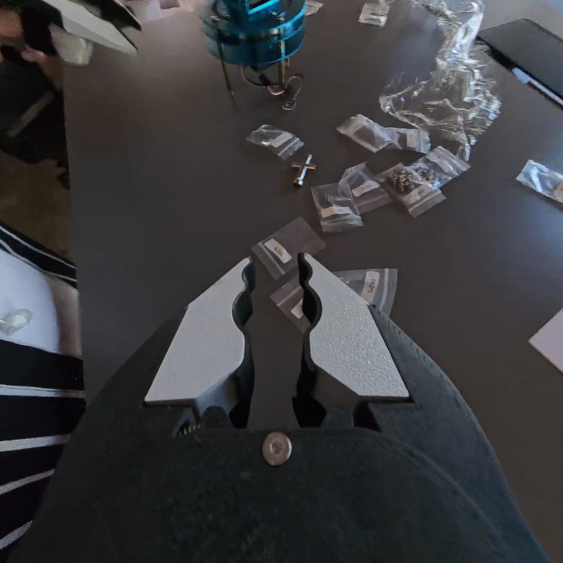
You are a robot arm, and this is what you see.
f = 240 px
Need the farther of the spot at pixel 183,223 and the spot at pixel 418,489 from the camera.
the spot at pixel 183,223
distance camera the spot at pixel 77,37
25.4 cm
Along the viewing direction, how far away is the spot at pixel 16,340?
17.6 cm
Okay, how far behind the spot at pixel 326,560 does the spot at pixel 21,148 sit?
117.8 cm
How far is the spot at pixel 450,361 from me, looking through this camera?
19.3 cm
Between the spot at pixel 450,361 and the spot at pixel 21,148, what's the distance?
191.5 cm
